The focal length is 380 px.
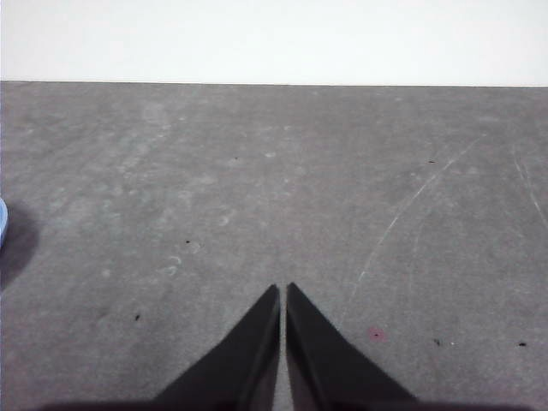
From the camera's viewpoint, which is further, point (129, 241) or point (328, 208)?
point (328, 208)

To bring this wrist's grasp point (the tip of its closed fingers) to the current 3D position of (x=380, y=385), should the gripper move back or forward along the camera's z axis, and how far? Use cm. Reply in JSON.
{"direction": "back", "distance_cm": 5.3}

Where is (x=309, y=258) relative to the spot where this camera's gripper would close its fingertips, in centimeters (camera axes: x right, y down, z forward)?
(2.2, 1.3, 18.5)

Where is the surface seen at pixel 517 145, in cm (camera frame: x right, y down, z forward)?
(29.4, -7.4, 48.2)

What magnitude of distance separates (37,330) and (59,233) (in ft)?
0.353

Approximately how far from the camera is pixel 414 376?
22.4 cm

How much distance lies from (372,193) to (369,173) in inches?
1.64

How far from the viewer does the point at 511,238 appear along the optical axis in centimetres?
32.8

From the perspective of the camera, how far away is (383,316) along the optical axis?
0.260 m

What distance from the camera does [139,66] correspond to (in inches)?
27.01

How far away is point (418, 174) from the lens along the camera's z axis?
0.422 m

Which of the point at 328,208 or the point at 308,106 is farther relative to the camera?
the point at 308,106

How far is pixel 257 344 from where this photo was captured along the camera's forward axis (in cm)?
8.5

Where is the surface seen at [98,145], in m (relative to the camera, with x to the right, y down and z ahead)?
(-0.229, -0.074, 0.487)

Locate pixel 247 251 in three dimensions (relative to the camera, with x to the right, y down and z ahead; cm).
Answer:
(-2.8, 3.9, 31.6)

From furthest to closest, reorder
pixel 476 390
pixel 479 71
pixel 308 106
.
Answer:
pixel 479 71, pixel 308 106, pixel 476 390

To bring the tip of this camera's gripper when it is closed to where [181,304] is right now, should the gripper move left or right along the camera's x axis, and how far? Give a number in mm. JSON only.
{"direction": "left", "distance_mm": 70}

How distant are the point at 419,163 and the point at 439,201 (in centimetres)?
7.9

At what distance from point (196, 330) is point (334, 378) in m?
0.196

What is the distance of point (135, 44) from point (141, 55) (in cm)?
1.8

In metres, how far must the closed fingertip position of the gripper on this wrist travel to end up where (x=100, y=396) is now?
0.155

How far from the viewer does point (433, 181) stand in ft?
1.337

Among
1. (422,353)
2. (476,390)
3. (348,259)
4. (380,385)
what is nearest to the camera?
(380,385)

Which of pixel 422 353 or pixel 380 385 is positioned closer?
pixel 380 385

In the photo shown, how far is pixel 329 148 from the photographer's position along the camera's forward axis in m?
0.475

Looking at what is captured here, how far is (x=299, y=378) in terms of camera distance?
0.316ft

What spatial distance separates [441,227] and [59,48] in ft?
2.264
